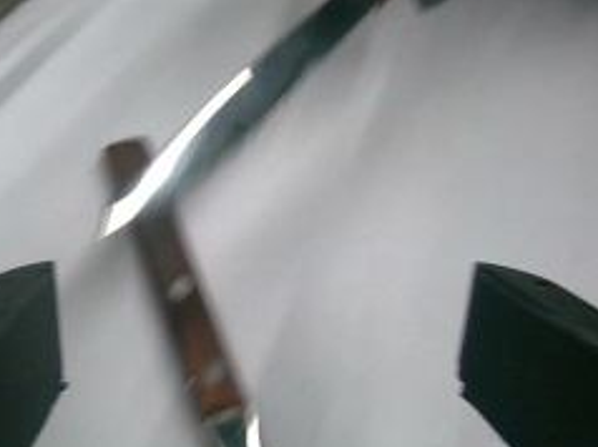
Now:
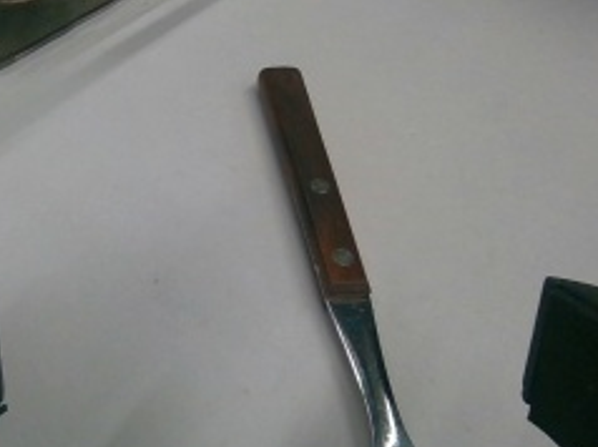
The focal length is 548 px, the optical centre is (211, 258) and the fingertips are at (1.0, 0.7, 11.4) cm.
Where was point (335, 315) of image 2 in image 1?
[217, 435]
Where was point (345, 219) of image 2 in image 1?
[211, 327]
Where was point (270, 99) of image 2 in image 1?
[117, 180]
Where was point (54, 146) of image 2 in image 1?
out of view
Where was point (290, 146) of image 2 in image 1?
[143, 244]
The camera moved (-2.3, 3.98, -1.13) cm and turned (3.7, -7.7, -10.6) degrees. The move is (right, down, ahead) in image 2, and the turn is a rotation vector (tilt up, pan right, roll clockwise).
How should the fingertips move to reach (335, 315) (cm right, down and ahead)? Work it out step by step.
Same point in image 1: (217, 435)
Lens distortion: small
Without the rotation = (217, 435) rotated by (-3.7, 7.7, 10.6) degrees = (255, 481)
Parallax in y = 481 - 315 = 166 px
Pixels from centre = 481 - 258 = 223 px
Depth = (focal length × move down - pixels from centre × move ahead) / parallax = (548 × 3.98 - 223 × (-1.13)) / 166 = (2181.04 - (-251.99)) / 166 = 2433.03 / 166 = 14.7 cm
Right of the camera = (x - centre x) × depth / focal length = (335 - 211) × 14.7 / 548 = 3.3 cm
Down from the camera = (y - centre y) × depth / focal length = (315 - 258) × 14.7 / 548 = 1.5 cm
From the fingertips = (right, down, depth) - fingertips = (3.3, 1.5, 14.7) - (1.0, 0.7, 11.4) = (2.3, 0.8, 3.3) cm
Is that point where the fingertips would close? no
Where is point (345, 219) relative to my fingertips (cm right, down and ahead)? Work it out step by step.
Same point in image 1: (211, 327)
Lens distortion: small
Without the rotation = (211, 327) rotated by (-3.7, 7.7, 10.6) degrees = (269, 369)
Parallax in y = 369 - 219 = 150 px
Pixels from centre = 369 - 258 = 111 px
Depth = (focal length × move down - pixels from centre × move ahead) / parallax = (548 × 3.98 - 111 × (-1.13)) / 150 = (2181.04 - (-125.43)) / 150 = 2306.47 / 150 = 15.4 cm
Right of the camera = (x - centre x) × depth / focal length = (345 - 211) × 15.4 / 548 = 3.8 cm
Down from the camera = (y - centre y) × depth / focal length = (219 - 258) × 15.4 / 548 = -1.1 cm
From the fingertips = (right, down, depth) - fingertips = (3.8, -1.1, 15.4) - (1.0, 0.7, 11.4) = (2.8, -1.8, 4.0) cm
Is that point where the fingertips would close? no
